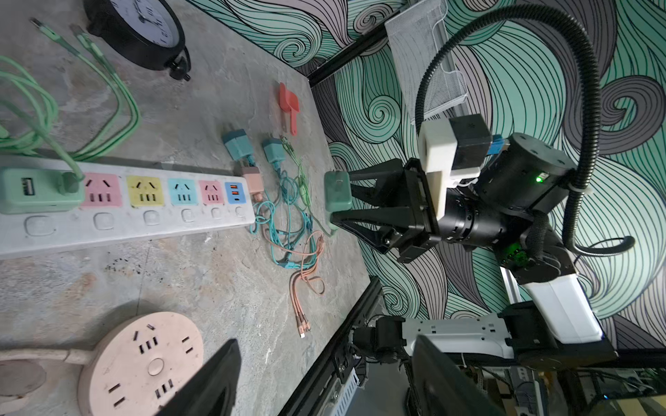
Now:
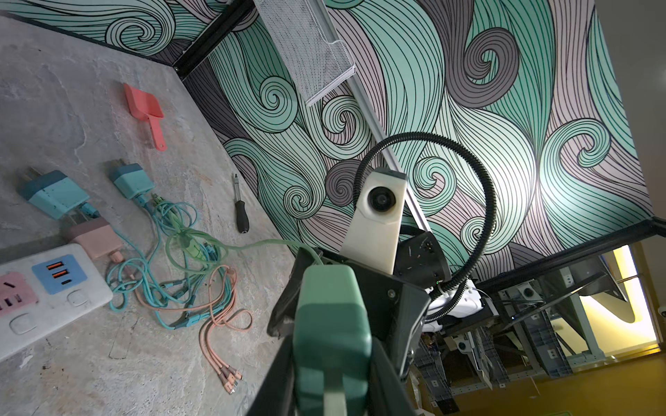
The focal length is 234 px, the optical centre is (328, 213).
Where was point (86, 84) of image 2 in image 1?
[261, 79]
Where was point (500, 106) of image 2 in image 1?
[630, 158]
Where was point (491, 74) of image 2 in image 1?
[624, 122]
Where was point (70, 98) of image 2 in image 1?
[252, 86]
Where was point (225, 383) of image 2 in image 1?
[299, 326]
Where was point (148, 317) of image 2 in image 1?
[265, 248]
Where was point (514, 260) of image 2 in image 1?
[619, 338]
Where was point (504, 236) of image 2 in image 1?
[609, 304]
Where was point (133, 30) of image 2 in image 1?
[292, 47]
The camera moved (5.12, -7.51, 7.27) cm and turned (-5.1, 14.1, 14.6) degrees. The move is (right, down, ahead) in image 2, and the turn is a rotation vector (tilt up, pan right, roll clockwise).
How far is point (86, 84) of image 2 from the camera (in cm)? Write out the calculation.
Same point in image 1: (261, 79)
Lens distortion: small, but non-square pixels can throw off triangulation
Depth by eye ≈ 41.2 cm
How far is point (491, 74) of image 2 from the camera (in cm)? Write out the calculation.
Same point in image 1: (624, 122)
Lens distortion: small, but non-square pixels can throw off triangulation
Depth by eye ≈ 59.3 cm
